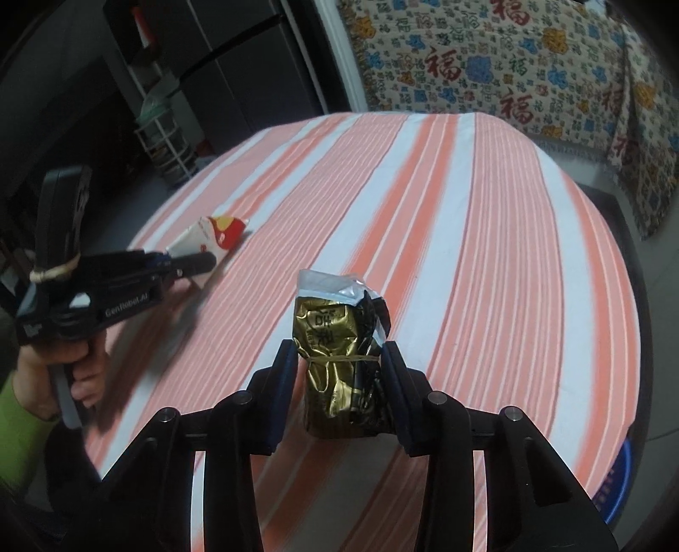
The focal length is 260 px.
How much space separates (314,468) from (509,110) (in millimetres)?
973

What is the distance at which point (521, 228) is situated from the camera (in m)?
0.168

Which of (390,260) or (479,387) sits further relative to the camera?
(390,260)

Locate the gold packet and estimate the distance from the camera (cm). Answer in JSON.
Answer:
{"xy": [339, 360], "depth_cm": 11.2}

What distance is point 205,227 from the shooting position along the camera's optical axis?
20.6cm

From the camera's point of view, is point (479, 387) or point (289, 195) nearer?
point (479, 387)

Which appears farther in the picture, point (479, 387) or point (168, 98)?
point (168, 98)

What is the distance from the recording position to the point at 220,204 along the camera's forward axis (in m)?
0.323

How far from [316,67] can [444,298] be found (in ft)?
3.111

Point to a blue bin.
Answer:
(620,484)

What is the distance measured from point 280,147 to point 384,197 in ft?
0.791

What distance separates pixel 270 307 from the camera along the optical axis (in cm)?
19.4

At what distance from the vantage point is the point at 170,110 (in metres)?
1.365

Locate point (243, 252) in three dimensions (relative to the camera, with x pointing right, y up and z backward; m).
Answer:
(-0.090, 0.027, -0.241)

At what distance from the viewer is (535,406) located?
0.100 m

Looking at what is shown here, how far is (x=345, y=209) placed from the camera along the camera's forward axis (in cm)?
23.9

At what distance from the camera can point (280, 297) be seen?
0.645 ft

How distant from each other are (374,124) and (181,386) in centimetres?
40.8

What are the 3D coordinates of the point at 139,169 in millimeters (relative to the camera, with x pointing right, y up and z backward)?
(-2530, 1427, -2424)
